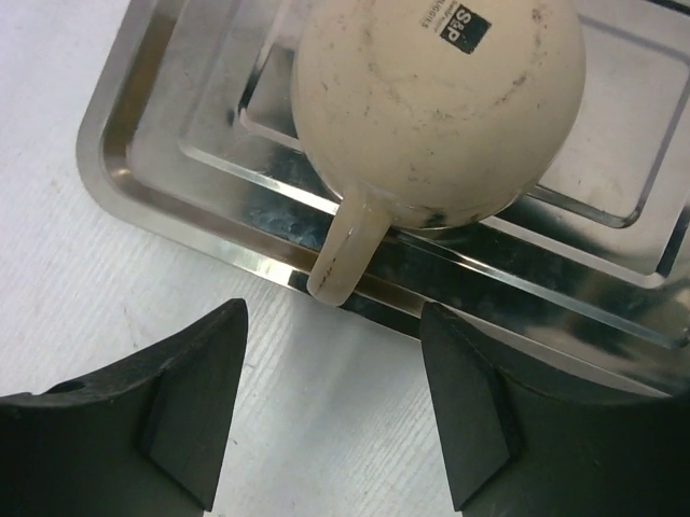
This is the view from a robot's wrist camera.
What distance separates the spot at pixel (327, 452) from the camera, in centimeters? 20.5 centimeters
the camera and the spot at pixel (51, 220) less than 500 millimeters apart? yes
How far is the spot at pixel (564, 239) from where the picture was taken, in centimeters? 20.0 centimeters
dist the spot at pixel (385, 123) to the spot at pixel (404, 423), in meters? 0.146 meters
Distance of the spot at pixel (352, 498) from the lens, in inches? 8.0 inches
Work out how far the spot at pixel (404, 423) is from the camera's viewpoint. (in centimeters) 20.4 centimeters
